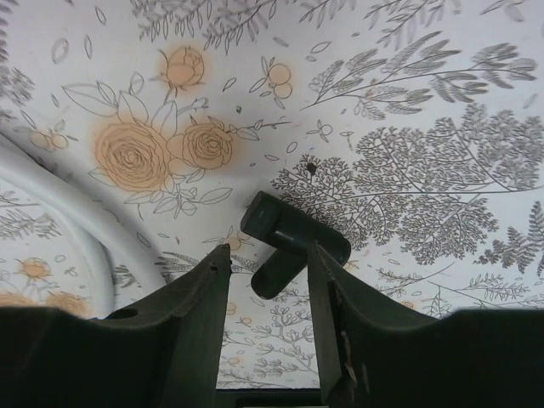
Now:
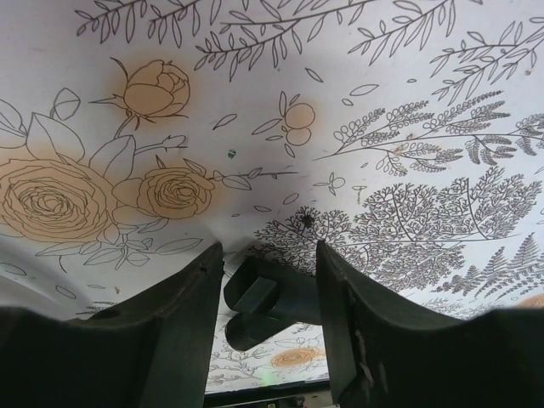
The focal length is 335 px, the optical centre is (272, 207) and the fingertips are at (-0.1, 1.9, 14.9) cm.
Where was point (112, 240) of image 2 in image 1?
[170, 190]
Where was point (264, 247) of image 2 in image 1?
[283, 198]
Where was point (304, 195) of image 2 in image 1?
[302, 143]
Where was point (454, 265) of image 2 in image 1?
[486, 226]
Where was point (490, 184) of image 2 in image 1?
[478, 124]
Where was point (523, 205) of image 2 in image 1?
[532, 146]
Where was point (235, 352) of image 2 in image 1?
[285, 328]
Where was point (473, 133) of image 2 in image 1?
[431, 72]
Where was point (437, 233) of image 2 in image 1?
[445, 182]
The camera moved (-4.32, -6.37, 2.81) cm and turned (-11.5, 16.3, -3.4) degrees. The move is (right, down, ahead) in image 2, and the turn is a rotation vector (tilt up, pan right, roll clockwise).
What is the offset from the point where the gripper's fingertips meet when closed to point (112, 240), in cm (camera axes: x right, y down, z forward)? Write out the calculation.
Match in image 1: (170, 190)
Lens distortion: small
Without the rotation = (170, 190) rotated by (11.5, -16.3, 3.4) degrees = (50, 102)
Parallax in y = 102 - 240 = -138 px
Pixels from centre = 102 - 207 = -105 px
Depth = (focal length * move down - pixels from centre * move ahead) / parallax = (335 * (-6.37) - (-105) * 2.81) / (-138) = (-2133.95 - (-295.05)) / (-138) = -1838.9 / (-138) = 13.3 cm
Right of the camera = (x - centre x) * depth / focal length = (112 - 272) * 13.3 / 335 = -6.4 cm
Down from the camera = (y - centre y) * depth / focal length = (240 - 207) * 13.3 / 335 = 1.3 cm
From the fingertips = (right, down, depth) - fingertips = (-6.4, 1.3, 13.3) - (-0.1, 1.9, 14.9) = (-6.3, -0.6, -1.6) cm
Between the fingers? no
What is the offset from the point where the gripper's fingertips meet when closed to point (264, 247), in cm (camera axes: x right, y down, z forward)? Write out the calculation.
Match in image 1: (283, 198)
Lens distortion: small
Without the rotation = (283, 198) rotated by (11.5, -16.3, 3.4) degrees = (187, 125)
Parallax in y = 125 - 247 = -122 px
Pixels from centre = 125 - 207 = -82 px
Depth = (focal length * move down - pixels from centre * move ahead) / parallax = (335 * (-6.37) - (-82) * 2.81) / (-122) = (-2133.95 - (-230.42)) / (-122) = -1903.53 / (-122) = 15.6 cm
Right of the camera = (x - centre x) * depth / focal length = (264 - 272) * 15.6 / 335 = -0.4 cm
Down from the camera = (y - centre y) * depth / focal length = (247 - 207) * 15.6 / 335 = 1.9 cm
From the fingertips = (right, down, depth) - fingertips = (-0.4, 1.9, 15.6) - (-0.1, 1.9, 14.9) = (-0.3, 0.0, 0.7) cm
Between the fingers? yes
